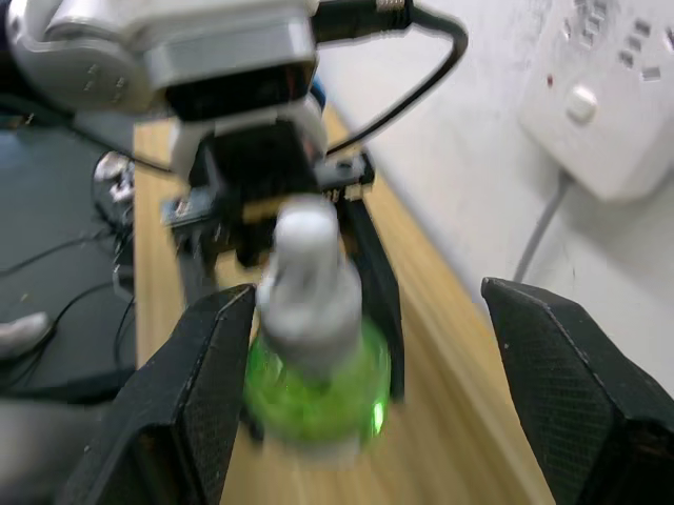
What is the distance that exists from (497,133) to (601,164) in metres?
0.11

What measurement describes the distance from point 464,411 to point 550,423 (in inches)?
9.68

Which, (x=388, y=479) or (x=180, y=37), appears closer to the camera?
(x=180, y=37)

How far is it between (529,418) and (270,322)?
2.35 inches

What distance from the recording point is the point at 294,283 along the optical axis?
92 mm

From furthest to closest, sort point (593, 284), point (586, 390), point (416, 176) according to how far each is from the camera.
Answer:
point (416, 176), point (593, 284), point (586, 390)

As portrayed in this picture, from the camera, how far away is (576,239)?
0.26m

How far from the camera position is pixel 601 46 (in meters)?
0.18

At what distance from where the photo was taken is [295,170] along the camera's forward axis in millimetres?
141

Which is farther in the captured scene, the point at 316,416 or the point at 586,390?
the point at 316,416

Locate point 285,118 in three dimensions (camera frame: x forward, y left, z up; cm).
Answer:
(14.6, 1.8, 4.7)

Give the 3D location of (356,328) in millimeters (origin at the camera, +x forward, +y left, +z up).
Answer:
(105, -5, -20)

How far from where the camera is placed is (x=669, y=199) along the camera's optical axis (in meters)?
0.20

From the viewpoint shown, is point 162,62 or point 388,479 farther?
point 388,479

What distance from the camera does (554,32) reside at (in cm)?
20.6

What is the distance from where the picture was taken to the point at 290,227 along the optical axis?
0.283ft

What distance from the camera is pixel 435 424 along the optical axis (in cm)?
29.2

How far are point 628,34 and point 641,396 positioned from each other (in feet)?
0.58

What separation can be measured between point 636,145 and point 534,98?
0.218 ft

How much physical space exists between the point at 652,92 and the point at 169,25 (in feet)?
0.61

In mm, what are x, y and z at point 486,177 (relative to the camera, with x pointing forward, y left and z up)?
(329, -119, 59)

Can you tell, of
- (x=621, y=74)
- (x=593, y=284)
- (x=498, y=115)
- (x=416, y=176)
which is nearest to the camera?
(x=621, y=74)

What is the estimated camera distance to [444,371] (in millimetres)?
319
